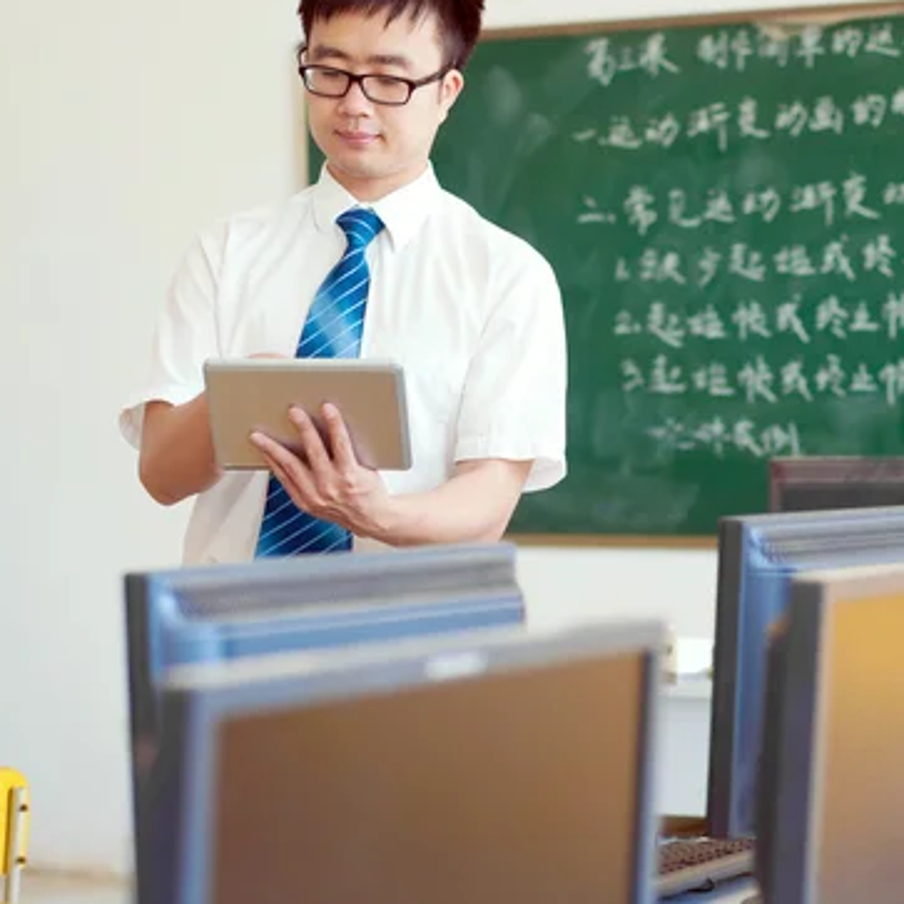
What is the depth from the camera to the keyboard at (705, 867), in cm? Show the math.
Edges: (657, 869), (753, 863)
Actual size across the view ≈ 10.3 cm
Apparent size = √((753 - 657)² + (869 - 863)²) = 96 px
Focal length ≈ 1990 px
Distance = focal length × actual size / apparent size = 1990 × 10.3 / 96 = 213.5 cm
